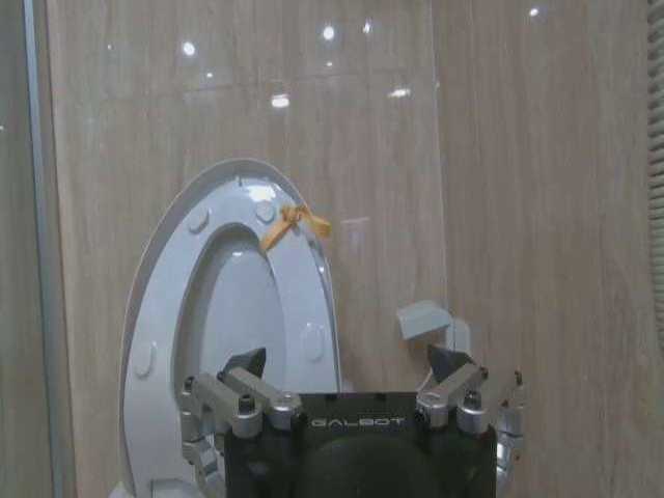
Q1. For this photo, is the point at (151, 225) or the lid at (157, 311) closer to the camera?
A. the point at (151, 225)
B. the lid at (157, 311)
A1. B.

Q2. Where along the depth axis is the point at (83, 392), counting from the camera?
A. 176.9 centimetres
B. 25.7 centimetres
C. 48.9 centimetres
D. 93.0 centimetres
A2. D.

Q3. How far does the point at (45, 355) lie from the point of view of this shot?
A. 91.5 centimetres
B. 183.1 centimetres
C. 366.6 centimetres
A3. A.

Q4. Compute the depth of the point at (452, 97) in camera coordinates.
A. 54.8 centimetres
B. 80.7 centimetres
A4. B.

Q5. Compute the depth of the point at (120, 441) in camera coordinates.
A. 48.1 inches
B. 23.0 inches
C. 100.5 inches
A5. B.

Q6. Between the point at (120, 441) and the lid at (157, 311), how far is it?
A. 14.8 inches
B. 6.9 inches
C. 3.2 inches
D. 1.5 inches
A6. B.

